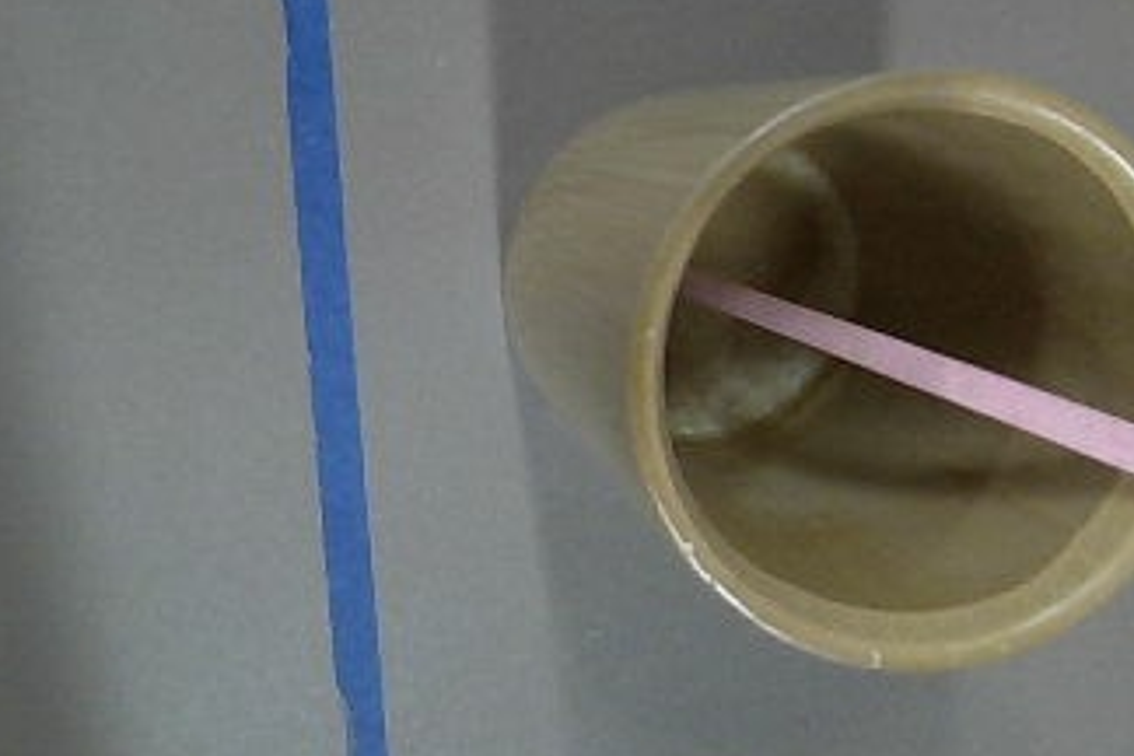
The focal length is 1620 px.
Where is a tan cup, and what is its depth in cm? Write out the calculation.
Pixel: (607, 264)
Endpoints: (845, 81), (888, 667)
Size in pixels = √((888 − 845)² + (667 − 81)²) = 588 px
True size ≈ 7.8 cm
Depth = focal length × true size ÷ size in pixels = 1620 × 7.8 ÷ 588 = 21.5 cm
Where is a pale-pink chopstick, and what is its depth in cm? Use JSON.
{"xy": [1125, 446], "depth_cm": 21.8}
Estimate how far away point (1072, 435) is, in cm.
22.6
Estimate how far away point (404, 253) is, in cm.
33.9
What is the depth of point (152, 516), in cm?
34.3
